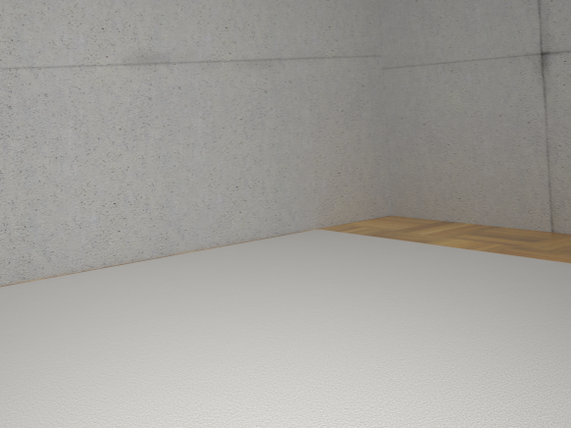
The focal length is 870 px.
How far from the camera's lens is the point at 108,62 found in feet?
16.5

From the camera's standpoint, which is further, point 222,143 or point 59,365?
point 222,143

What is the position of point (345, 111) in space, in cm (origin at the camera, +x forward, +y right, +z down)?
(618, 43, -73)

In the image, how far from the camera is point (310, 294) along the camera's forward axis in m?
4.15

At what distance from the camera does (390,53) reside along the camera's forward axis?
6264 millimetres

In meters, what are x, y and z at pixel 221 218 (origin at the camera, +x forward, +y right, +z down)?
(5.60, -0.41, 0.03)

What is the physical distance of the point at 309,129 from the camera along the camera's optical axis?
5989 millimetres

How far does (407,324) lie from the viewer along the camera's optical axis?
353 cm

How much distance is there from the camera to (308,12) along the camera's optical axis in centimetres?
591

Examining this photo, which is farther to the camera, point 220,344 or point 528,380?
point 220,344

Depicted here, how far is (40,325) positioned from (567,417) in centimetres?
230

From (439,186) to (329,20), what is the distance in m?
1.39

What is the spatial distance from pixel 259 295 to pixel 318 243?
1.37 metres

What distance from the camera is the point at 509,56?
214 inches

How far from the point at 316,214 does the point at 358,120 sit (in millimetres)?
768

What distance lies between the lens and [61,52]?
4.86 meters

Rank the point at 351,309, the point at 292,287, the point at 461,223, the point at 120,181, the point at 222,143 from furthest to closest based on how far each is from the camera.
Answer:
1. the point at 461,223
2. the point at 222,143
3. the point at 120,181
4. the point at 292,287
5. the point at 351,309

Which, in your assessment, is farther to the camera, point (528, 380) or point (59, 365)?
point (59, 365)

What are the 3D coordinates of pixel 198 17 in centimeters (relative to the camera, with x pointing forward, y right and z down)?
(539, -55, -124)

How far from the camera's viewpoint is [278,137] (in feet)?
19.1

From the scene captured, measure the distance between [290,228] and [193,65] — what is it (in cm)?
132

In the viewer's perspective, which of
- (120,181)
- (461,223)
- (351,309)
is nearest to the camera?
(351,309)

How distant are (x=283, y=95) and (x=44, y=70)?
1693 mm
